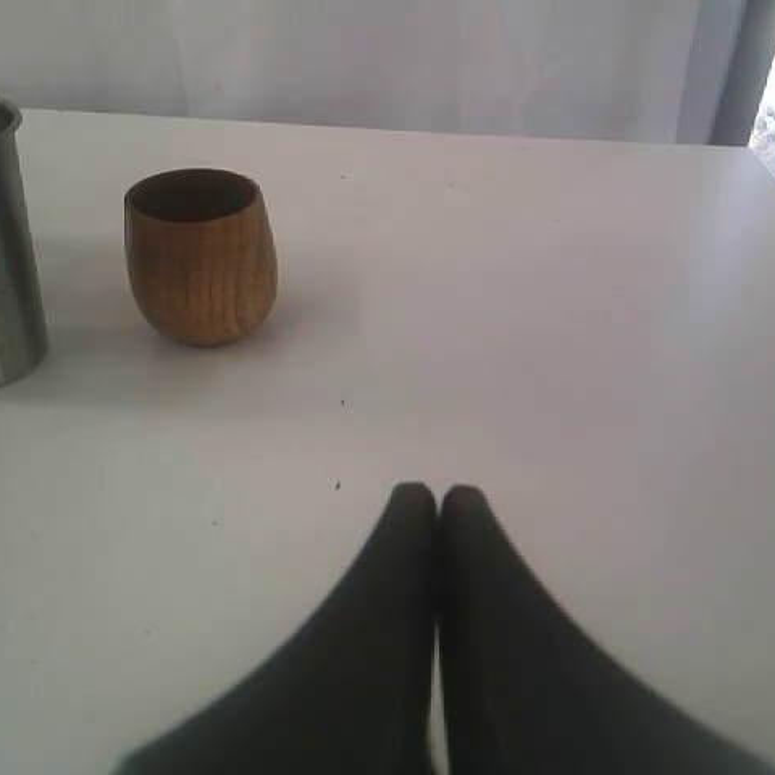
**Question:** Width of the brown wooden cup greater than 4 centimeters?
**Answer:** Yes

